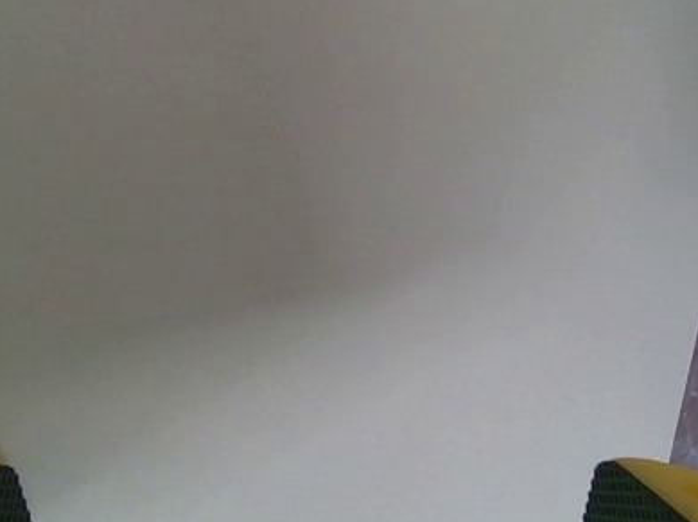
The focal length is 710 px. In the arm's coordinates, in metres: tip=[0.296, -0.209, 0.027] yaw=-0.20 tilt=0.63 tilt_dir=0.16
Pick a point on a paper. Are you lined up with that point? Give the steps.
Paper: pixel (261, 153)
Where the gripper would land if it went straight down: (233, 431)
Offset right in the picture ≈ 0.007 m
Offset up in the picture ≈ 0.042 m
Picture right, in the arm's axes = (cos(yaw), sin(yaw)) = (cos(-0.20), sin(-0.20)) = (0.980, -0.199)
Picture up, in the arm's axes = (-sin(yaw), cos(yaw)) = (0.199, 0.980)
Move = offset right × picture right + offset up × picture up = 0.007 × (0.980, -0.199) + 0.042 × (0.199, 0.980) = (0.015, 0.040) m
New position = tip + move = (0.296, -0.209) + (0.015, 0.040) = (0.311, -0.169) m
Length of the move = √(0.015² + 0.040²) = 0.043 m
Lined up (within 0.02 m)? 0.043 ≥ 0.02, so no
